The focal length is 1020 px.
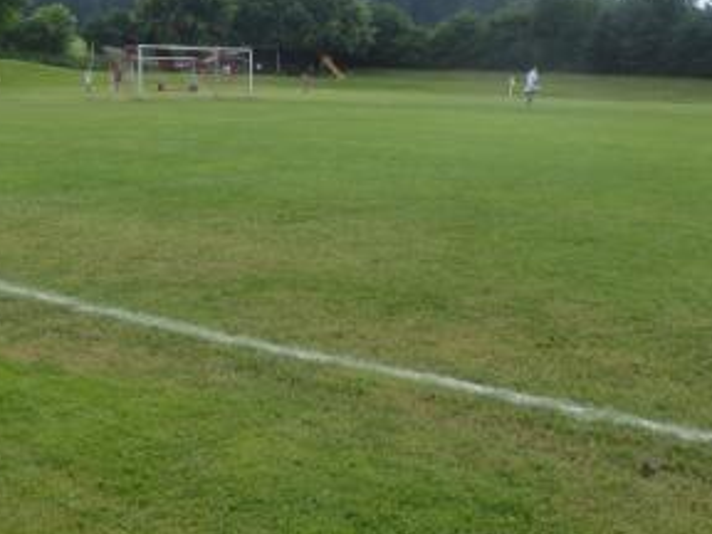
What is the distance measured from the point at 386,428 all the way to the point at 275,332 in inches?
75.3

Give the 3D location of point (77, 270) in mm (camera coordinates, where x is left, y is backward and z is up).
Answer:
(2430, -8862, -30)

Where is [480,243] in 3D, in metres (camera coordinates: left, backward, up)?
(-1.28, -10.46, 0.25)

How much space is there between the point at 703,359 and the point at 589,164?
39.4ft

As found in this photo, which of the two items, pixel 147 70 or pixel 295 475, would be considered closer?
pixel 295 475

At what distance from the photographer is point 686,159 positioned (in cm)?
1952

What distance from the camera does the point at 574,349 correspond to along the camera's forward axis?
22.4 feet

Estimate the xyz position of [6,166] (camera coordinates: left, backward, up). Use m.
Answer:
(5.63, -16.23, 1.61)

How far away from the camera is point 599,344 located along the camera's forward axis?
273 inches

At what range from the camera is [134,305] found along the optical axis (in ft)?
25.4

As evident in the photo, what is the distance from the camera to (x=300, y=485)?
15.1ft

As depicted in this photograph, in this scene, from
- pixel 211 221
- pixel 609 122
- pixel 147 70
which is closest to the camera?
pixel 211 221

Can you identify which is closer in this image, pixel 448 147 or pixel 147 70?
pixel 448 147

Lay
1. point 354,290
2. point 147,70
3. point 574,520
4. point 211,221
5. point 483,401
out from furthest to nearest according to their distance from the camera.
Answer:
point 147,70 > point 211,221 > point 354,290 > point 483,401 > point 574,520

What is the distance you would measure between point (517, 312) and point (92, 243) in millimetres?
4523

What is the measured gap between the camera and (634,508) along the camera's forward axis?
14.7 feet

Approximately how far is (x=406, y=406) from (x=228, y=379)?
43.8 inches

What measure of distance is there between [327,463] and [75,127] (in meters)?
21.8

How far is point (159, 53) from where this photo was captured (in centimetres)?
6081

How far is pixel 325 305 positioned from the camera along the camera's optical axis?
7839 mm

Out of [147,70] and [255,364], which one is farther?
[147,70]

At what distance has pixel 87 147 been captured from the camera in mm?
19647

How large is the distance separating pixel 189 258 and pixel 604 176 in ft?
29.5
